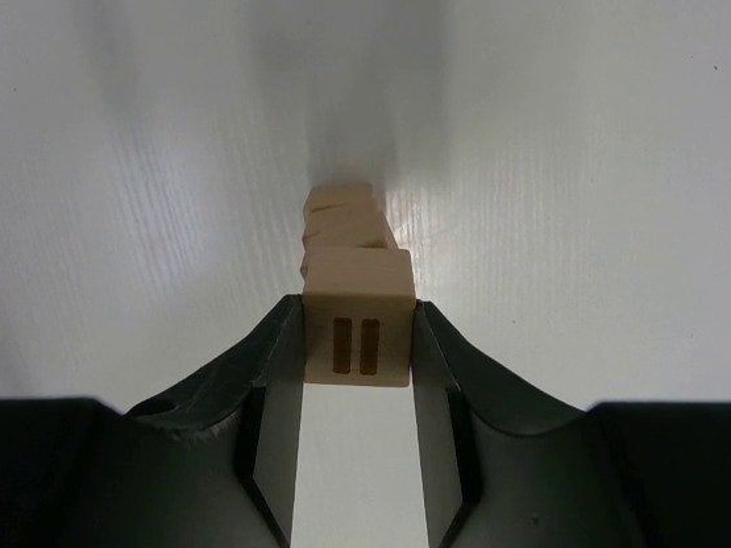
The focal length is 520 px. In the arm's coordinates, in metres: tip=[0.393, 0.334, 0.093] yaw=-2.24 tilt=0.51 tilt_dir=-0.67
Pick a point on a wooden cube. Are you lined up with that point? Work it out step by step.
Wooden cube: pixel (360, 298)
Going straight down, the gripper lands at: (355, 313)
Error right in the picture ~ 0.001 m
Error up in the picture ~ 0.010 m
Picture right, in the arm's axes = (cos(yaw), sin(yaw)) = (cos(-2.24), sin(-2.24)) = (-0.620, -0.784)
Picture up, in the arm's axes = (-sin(yaw), cos(yaw)) = (0.784, -0.620)
Move = error right * picture right + error up * picture up = 0.001 * (-0.620, -0.784) + 0.010 * (0.784, -0.620) = (0.007, -0.007) m
Goal = tip + move = (0.393, 0.334) + (0.007, -0.007) = (0.400, 0.327) m
Length of the move = sqrt(0.007**2 + (-0.007)**2) = 0.010 m
Lined up (within 0.02 m)? 0.010 < 0.02, so yes
